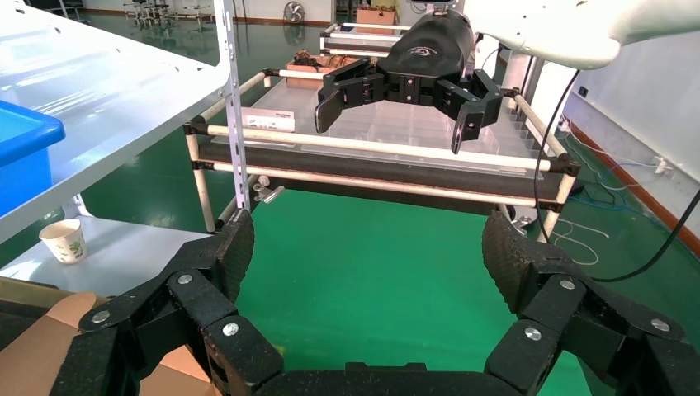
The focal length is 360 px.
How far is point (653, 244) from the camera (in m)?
2.05
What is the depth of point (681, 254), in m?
2.01
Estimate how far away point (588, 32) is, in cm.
47.4
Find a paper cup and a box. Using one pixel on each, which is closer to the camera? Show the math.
Paper cup: pixel (64, 242), depth ≈ 74.5 cm
Box: pixel (42, 338), depth ≈ 40.2 cm
Comparison: 40.2 < 74.5
Answer: box
